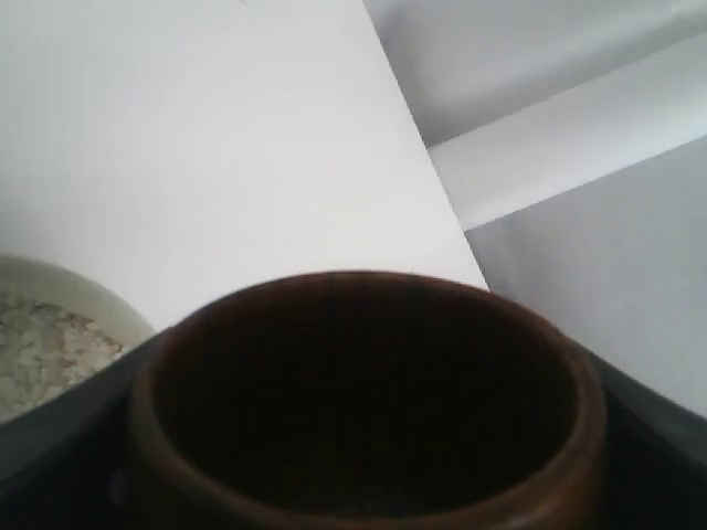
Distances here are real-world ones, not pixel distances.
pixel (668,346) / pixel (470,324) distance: 41 centimeters
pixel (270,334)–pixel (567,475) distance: 6 centimeters
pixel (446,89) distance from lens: 47 centimeters
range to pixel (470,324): 11 centimeters
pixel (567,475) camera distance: 7 centimeters
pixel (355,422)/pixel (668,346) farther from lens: pixel (668,346)
